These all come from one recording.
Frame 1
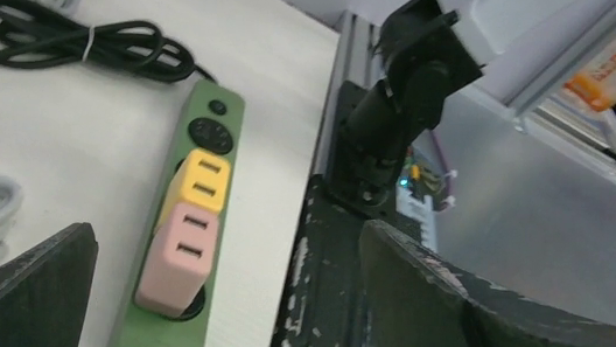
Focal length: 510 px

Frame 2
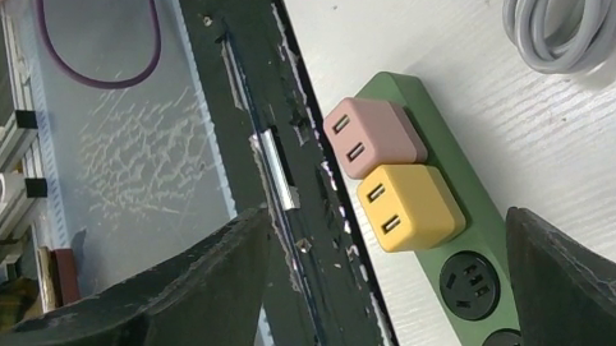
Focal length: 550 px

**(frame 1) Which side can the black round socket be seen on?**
left

